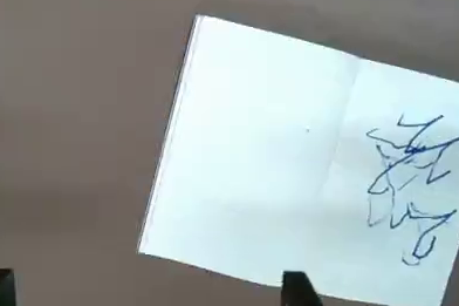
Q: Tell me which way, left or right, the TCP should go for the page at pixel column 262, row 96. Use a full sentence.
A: To bring the tool in line with the page at pixel column 262, row 96, nudge it right.
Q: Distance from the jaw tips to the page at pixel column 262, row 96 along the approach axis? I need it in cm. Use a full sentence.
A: The page at pixel column 262, row 96 lies ahead of the gripper tips, along the gripper axis, by 23.2 centimeters.
